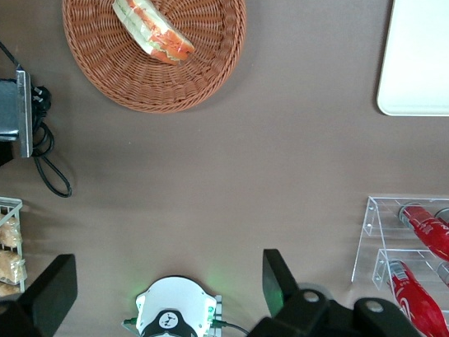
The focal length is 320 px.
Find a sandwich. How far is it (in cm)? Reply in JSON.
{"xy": [152, 23], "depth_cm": 46.3}
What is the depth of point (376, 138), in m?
0.618
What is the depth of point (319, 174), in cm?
64.6
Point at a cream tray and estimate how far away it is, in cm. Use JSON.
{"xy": [437, 49], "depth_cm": 55.9}
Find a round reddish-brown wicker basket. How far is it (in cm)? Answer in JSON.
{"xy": [99, 72], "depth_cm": 55.0}
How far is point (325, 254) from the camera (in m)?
0.708
